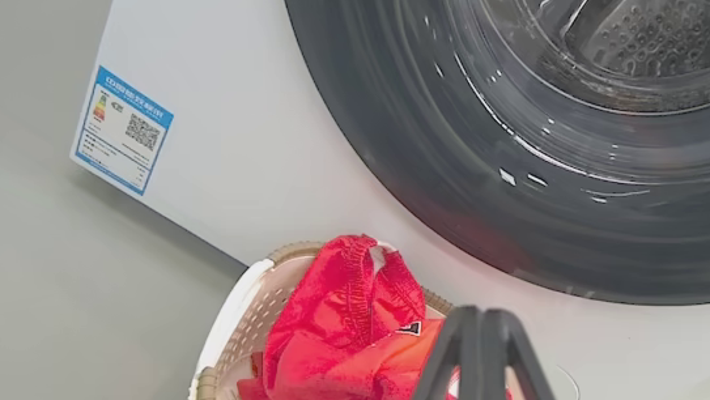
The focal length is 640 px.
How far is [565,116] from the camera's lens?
1.426 ft

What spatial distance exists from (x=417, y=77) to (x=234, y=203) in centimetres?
21.2

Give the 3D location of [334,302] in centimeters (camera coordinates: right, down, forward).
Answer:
(-1.4, 7.7, 48.0)

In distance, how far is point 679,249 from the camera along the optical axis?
415mm

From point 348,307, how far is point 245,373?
0.09 metres

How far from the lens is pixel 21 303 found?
0.45m

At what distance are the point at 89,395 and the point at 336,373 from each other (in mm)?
167

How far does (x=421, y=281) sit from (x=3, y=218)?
30.7 cm

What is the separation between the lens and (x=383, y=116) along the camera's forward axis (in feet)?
1.49

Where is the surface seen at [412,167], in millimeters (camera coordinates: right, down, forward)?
(43, -23, 465)

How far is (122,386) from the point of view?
46.1 centimetres

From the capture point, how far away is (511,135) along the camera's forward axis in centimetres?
43.7

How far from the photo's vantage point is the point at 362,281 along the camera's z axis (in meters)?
0.49

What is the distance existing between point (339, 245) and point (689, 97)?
0.917 ft

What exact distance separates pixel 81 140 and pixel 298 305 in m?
0.24

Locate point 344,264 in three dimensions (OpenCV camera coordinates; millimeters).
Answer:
(-6, 50, 495)

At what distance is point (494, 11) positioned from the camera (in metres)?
0.43

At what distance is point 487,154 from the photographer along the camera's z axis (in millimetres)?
444
